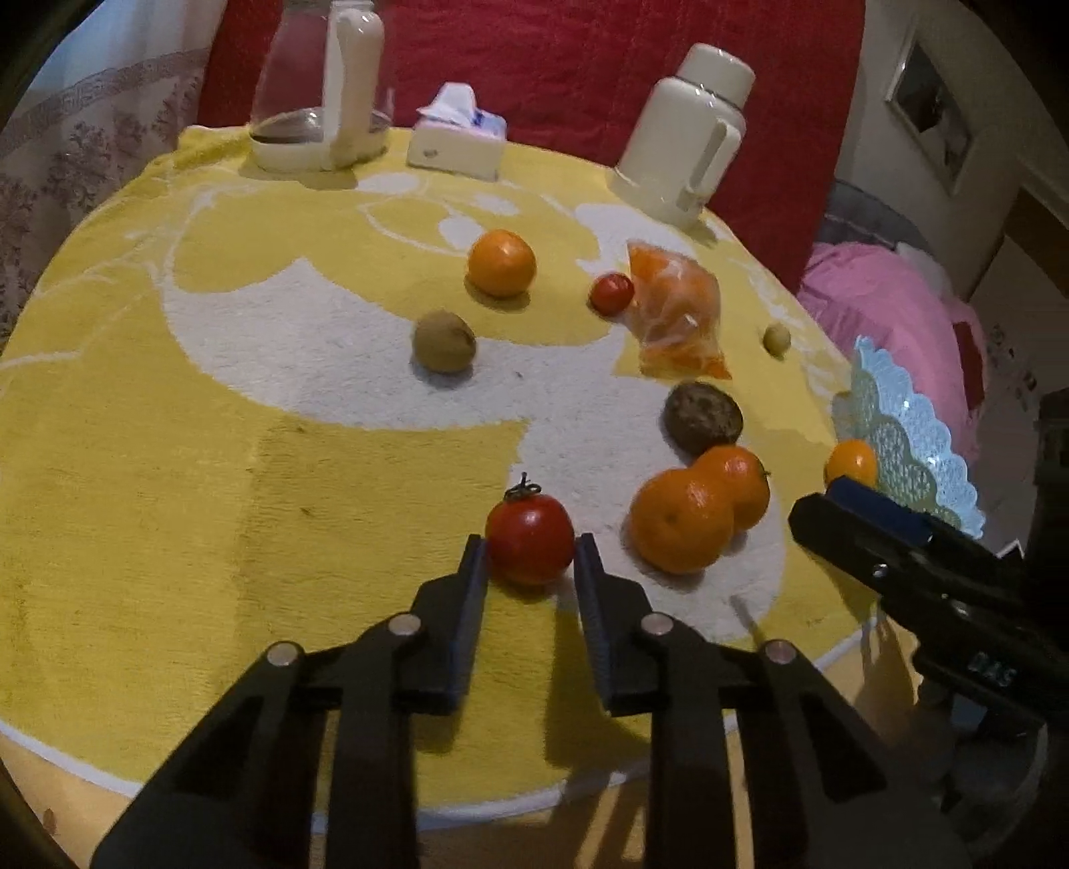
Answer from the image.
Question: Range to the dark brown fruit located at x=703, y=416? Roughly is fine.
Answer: 18cm.

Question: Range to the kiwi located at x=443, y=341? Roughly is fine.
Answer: 16cm.

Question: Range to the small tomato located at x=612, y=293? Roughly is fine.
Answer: 24cm.

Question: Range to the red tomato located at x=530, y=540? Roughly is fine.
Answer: 12cm.

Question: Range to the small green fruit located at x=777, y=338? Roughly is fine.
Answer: 29cm.

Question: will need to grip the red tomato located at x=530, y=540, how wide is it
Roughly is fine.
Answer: 3cm.

